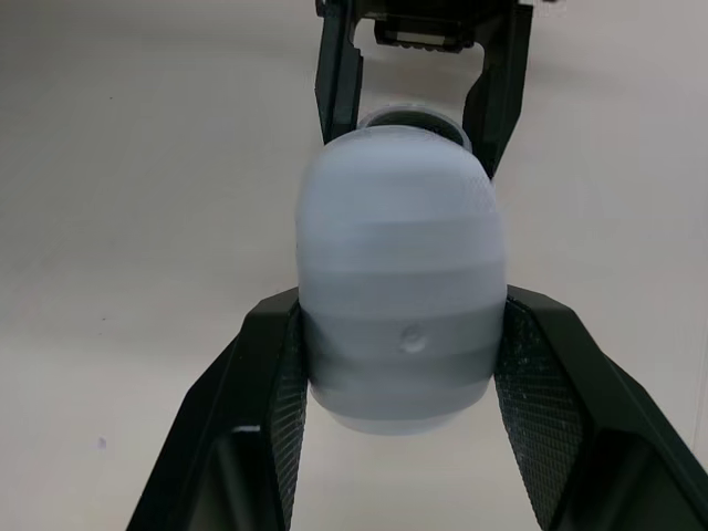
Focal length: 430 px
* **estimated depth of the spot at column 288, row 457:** 6.9 cm
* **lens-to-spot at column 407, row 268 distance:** 7.6 cm
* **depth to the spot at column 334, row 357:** 8.1 cm
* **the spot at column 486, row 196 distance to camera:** 8.4 cm
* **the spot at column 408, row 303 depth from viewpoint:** 7.7 cm
